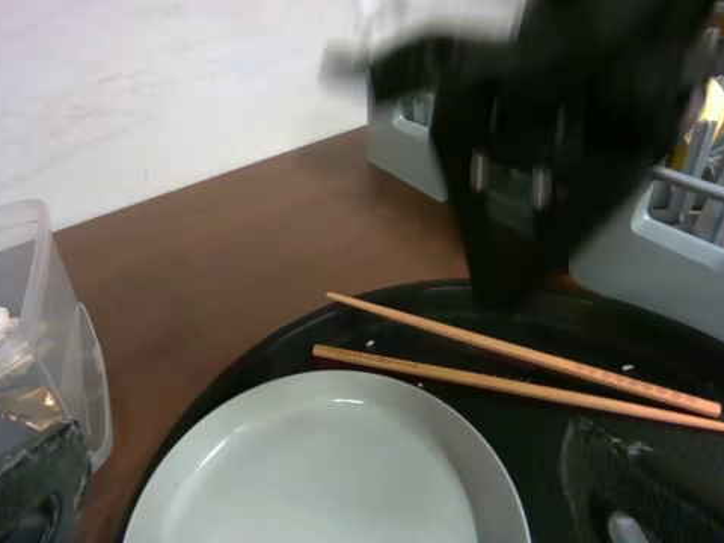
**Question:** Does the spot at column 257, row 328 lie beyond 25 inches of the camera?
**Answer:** No

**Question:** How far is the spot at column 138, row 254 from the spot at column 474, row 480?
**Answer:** Around 15.6 inches

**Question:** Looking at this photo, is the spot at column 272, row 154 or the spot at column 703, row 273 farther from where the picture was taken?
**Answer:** The spot at column 272, row 154

